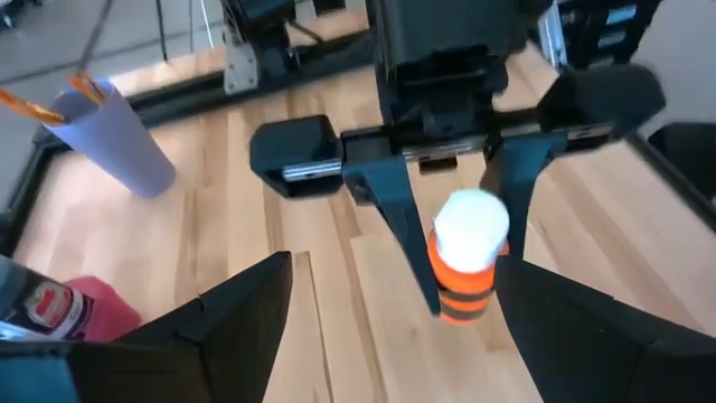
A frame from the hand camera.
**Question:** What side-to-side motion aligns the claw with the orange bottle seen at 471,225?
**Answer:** right: 0.030 metres

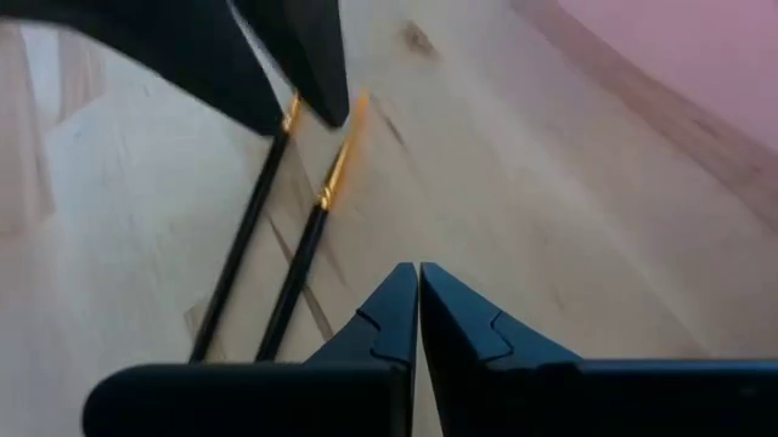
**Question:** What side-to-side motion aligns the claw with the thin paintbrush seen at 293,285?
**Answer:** left: 0.042 metres

